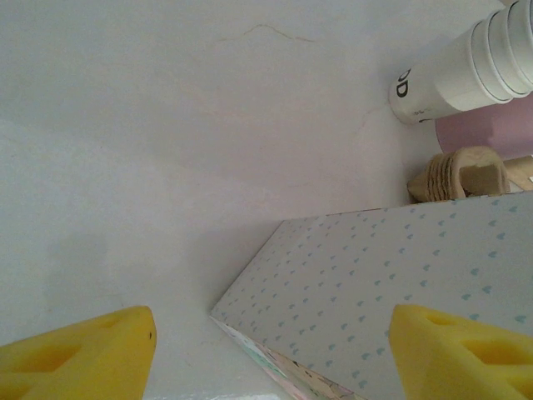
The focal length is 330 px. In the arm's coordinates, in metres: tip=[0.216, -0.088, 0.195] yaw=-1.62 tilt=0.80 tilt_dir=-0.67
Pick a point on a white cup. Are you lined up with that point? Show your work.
White cup: pixel (443, 87)
Going straight down, the gripper lands at: (151, 283)
Offset right in the image ≈ 0.273 m
Offset up in the image ≈ 0.194 m
Image right, in the arm's axes = (cos(yaw), sin(yaw)) = (cos(-1.62), sin(-1.62)) = (-0.049, -0.999)
Image up, in the arm's axes = (-sin(yaw), cos(yaw)) = (0.999, -0.049)
Move = offset right * image right + offset up * image up = 0.273 * (-0.049, -0.999) + 0.194 * (0.999, -0.049) = (0.180, -0.282) m
Goal = tip + move = (0.216, -0.088) + (0.180, -0.282) = (0.396, -0.370) m
Distance to move = sqrt(0.180^2 + (-0.282)^2) = 0.335 m
Lined up (within 0.02 m)? 0.335 >= 0.02, so no
